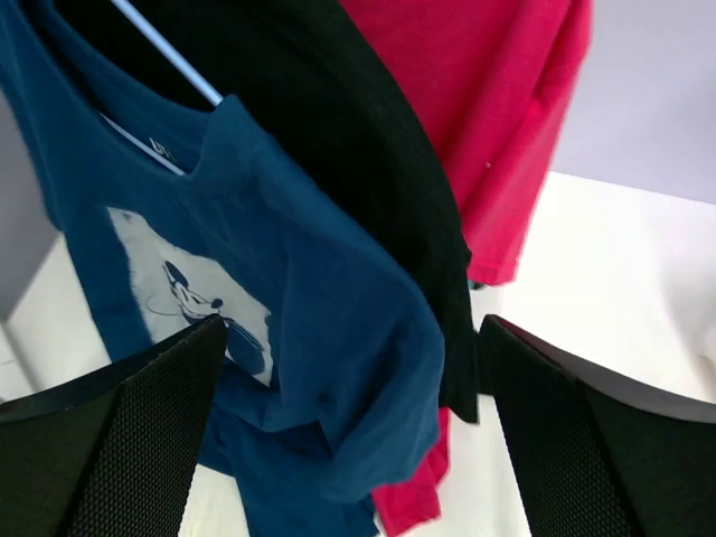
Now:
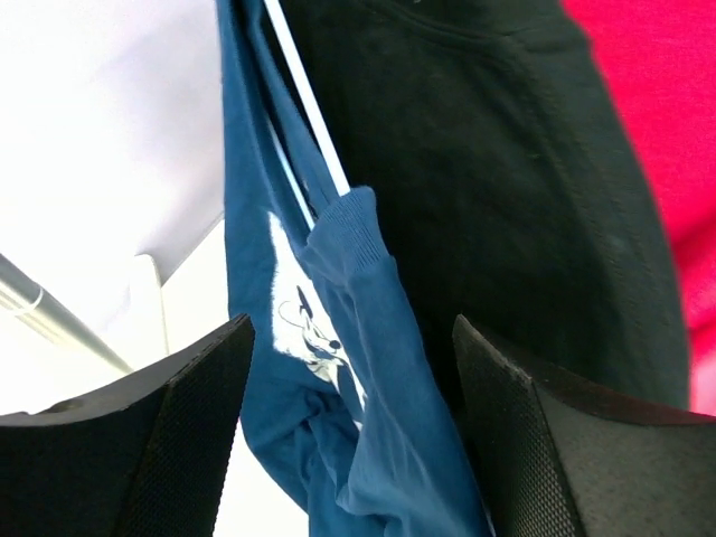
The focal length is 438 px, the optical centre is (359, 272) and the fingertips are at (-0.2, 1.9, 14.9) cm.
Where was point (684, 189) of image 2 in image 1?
[427, 99]
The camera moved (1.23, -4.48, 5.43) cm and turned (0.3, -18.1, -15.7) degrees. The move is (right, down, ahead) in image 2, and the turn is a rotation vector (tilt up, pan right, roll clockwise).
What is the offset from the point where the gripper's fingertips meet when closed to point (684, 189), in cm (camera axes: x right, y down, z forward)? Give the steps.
In image 1: (427, 99)
Lens distortion: small
With the camera's turn undone = (427, 99) rotated by (-0.3, 18.1, 15.7) degrees = (632, 128)
Disparity in y = 128 − 189 = -61 px
Pixels from centre = 128 − 272 = -144 px
Depth = (focal length × move down − pixels from centre × move ahead) / disparity = (438 × (-4.48) − (-144) × 5.43) / (-61) = (-1962.24 − (-781.92)) / (-61) = -1180.32 / (-61) = 19.3 cm
Right of the camera ≈ 14.5 cm
Down from the camera ≈ -3.7 cm
From the fingertips = (right, down, depth) − fingertips = (14.5, -3.7, 19.3) − (-0.2, 1.9, 14.9) = (14.7, -5.6, 4.4) cm
Would closing now pinch that exact spot? no
